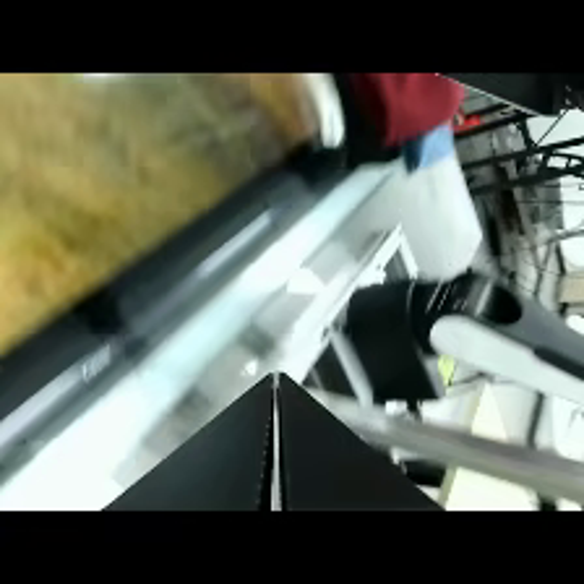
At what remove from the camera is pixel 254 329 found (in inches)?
22.24

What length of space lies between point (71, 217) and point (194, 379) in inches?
6.11

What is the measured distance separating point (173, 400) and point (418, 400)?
1.003 ft

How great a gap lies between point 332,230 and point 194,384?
291 millimetres

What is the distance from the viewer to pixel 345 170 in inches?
30.03

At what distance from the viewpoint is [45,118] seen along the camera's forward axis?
0.434 meters

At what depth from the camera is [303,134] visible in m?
0.722

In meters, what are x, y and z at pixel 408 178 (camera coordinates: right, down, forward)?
(0.196, -0.179, 0.906)

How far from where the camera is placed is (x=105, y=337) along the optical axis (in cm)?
45.6

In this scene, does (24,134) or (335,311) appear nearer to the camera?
(24,134)

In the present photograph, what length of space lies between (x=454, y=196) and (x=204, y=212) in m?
0.619

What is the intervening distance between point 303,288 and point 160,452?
24.8 centimetres

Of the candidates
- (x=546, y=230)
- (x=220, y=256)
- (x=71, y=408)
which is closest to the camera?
(x=71, y=408)

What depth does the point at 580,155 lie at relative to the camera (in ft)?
9.377

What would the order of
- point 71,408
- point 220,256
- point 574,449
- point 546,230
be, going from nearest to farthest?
1. point 71,408
2. point 220,256
3. point 574,449
4. point 546,230

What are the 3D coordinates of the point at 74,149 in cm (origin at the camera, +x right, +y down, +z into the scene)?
(-14.3, -11.0, 45.2)

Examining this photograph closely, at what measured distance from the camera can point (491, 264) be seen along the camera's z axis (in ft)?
12.383

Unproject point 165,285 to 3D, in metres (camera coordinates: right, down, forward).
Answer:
(-0.087, -0.014, 0.513)

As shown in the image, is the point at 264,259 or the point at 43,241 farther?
the point at 264,259

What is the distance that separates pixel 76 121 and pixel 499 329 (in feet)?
1.322

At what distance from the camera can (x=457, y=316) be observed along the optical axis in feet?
1.939

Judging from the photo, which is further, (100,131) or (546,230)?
(546,230)

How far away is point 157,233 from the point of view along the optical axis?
1.686 feet
